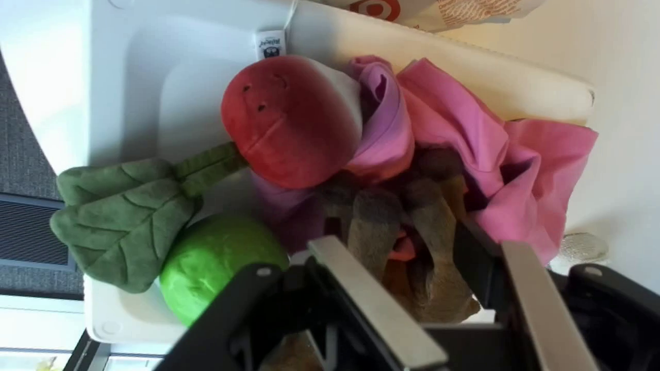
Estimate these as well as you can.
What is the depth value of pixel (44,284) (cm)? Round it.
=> 122cm
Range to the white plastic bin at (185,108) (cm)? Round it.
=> 24cm
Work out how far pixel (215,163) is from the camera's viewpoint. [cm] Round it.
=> 21cm
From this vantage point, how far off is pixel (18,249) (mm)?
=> 1153mm
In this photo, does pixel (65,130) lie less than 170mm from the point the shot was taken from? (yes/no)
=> no
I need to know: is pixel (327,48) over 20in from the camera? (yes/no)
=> no
